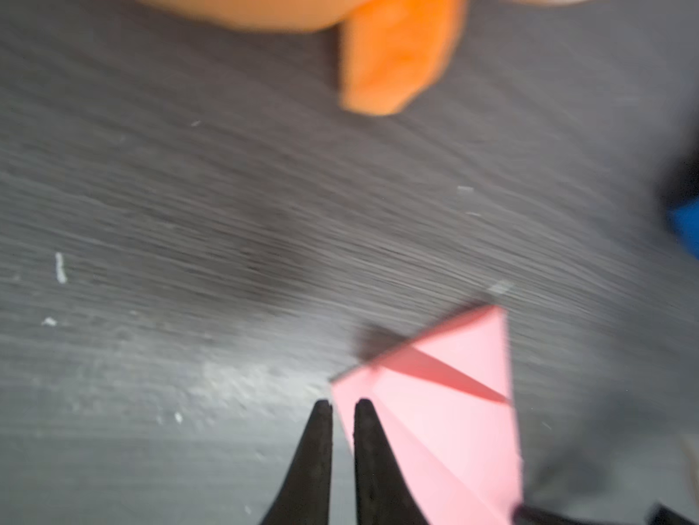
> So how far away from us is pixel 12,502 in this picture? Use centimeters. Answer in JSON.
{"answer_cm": 11}
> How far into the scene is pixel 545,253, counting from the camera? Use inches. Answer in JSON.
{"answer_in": 7}
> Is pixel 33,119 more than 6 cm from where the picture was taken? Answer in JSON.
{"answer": true}
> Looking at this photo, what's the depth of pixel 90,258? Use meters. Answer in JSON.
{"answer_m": 0.10}
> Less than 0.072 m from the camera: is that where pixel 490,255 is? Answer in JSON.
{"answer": false}
